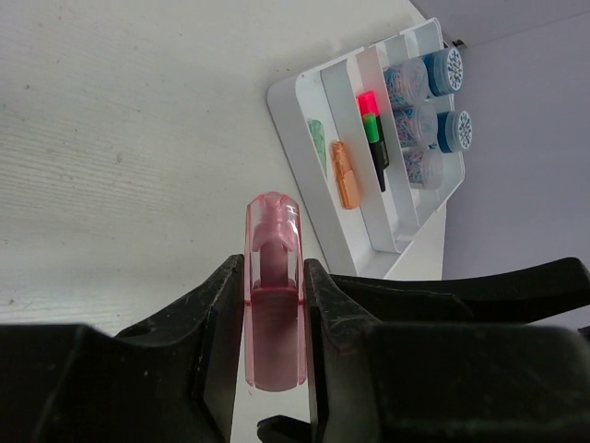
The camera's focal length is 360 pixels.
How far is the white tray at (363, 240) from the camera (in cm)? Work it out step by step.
True size ≈ 26.7 cm
Opposite edges: (349, 53), (415, 232)
Size in pixels = √((415 − 349)² + (232 − 53)²) = 191 px
Distance from the camera = focal length × true size / size in pixels = 360 × 26.7 / 191 = 50.3 cm
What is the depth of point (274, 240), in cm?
13.7
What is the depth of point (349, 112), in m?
0.422
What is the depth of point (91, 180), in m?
0.258
